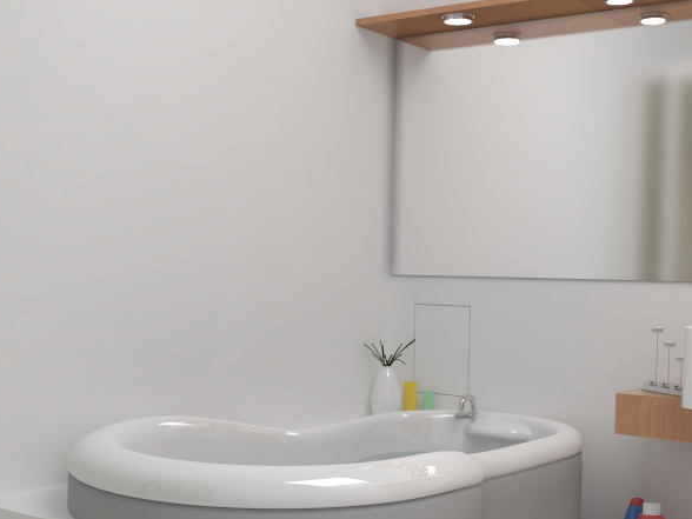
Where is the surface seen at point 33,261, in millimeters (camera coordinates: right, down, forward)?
(-788, 7, 2635)

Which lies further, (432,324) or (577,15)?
(432,324)

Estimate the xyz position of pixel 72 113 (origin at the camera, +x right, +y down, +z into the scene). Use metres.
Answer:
(-0.71, -0.38, 2.74)

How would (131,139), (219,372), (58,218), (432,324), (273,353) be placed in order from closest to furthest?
1. (58,218)
2. (131,139)
3. (219,372)
4. (273,353)
5. (432,324)

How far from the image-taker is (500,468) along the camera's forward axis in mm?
2808

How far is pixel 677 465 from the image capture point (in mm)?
3342

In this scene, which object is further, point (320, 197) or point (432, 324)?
point (432, 324)

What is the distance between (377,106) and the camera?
389cm

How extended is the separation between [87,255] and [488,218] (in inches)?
60.9

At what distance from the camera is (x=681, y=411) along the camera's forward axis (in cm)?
298

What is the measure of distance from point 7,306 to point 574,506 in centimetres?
177

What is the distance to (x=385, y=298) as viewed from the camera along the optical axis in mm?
3955

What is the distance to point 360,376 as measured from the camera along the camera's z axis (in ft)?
12.6

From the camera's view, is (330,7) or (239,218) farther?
(330,7)

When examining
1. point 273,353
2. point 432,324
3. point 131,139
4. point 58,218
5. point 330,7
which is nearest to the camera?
point 58,218

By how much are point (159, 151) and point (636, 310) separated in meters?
1.62

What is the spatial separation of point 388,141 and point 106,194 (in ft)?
4.64

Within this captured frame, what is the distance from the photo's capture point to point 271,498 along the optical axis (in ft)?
6.82

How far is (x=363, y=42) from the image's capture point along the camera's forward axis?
150 inches

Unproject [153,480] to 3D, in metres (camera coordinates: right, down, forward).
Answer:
(-0.40, 0.46, 2.14)

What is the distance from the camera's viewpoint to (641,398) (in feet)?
10.0

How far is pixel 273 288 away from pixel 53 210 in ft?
3.00

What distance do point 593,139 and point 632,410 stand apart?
3.15 feet
